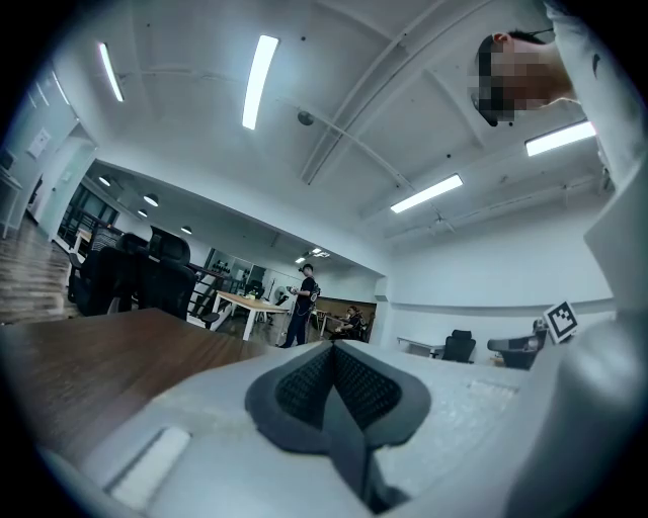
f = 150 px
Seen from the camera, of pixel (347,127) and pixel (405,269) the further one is pixel (405,269).
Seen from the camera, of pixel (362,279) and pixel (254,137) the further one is pixel (362,279).
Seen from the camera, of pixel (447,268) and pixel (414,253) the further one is pixel (414,253).
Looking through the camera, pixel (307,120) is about 1.32m away.
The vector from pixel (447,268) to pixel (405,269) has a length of 1.03m.
